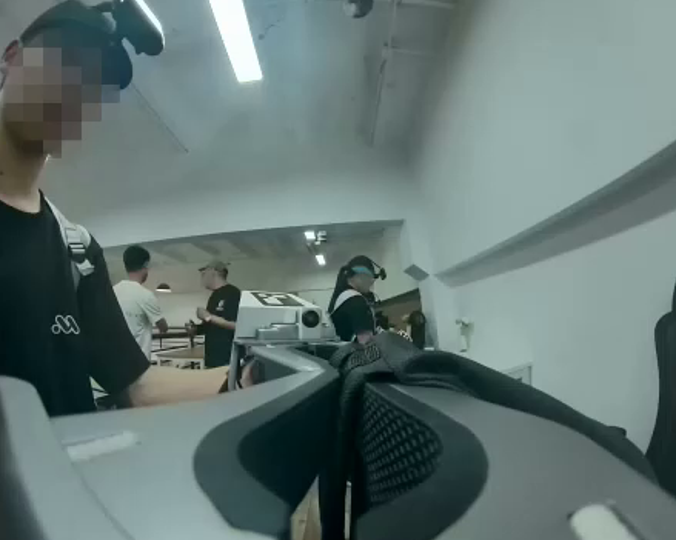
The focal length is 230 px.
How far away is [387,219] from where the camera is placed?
2.43 metres

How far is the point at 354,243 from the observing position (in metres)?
5.18

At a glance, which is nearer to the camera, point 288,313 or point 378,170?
point 288,313

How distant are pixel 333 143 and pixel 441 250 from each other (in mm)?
1779

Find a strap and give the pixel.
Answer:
(339, 466)

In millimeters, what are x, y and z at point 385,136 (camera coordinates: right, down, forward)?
(545, -1567, 2445)

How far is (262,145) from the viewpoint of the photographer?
2.63 meters

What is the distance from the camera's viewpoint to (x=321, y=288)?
215.82 inches

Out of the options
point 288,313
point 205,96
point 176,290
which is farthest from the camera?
point 176,290

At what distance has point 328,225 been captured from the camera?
251.4 cm

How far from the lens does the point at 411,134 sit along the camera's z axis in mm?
2312

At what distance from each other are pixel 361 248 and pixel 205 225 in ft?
10.95

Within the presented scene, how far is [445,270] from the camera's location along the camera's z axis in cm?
195.1

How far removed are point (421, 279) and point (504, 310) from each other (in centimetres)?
115.5

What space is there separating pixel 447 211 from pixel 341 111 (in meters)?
1.61

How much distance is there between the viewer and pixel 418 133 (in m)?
2.14

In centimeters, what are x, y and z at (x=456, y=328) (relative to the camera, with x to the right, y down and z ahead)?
(112.9, 56.9, 203.8)

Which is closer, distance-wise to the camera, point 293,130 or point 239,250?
point 293,130
